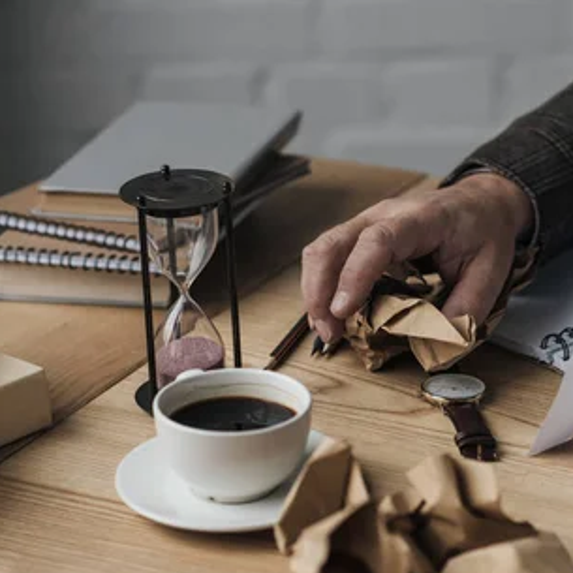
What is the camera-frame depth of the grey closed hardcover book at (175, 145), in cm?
137.7
